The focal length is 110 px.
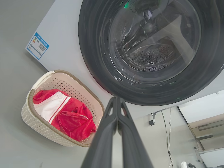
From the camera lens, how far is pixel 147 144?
999 millimetres

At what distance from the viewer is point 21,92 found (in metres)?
0.427

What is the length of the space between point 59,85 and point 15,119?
0.585ft

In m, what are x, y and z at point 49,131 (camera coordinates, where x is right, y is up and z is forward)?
(-0.168, -0.130, 0.319)

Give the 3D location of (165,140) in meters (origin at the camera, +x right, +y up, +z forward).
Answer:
(0.661, -0.703, 1.394)

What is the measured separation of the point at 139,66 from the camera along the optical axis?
0.444m

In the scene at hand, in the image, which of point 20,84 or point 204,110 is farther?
point 204,110

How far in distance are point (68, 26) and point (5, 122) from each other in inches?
14.15

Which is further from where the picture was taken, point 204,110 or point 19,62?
point 204,110

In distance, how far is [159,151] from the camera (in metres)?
1.132

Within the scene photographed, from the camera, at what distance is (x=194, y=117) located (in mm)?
3297

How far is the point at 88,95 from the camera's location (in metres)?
0.512

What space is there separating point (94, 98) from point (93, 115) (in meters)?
0.076

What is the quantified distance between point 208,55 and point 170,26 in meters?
0.143

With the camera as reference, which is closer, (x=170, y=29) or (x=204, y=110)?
(x=170, y=29)

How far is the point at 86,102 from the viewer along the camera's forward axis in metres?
0.524

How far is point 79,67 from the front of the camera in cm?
47.3
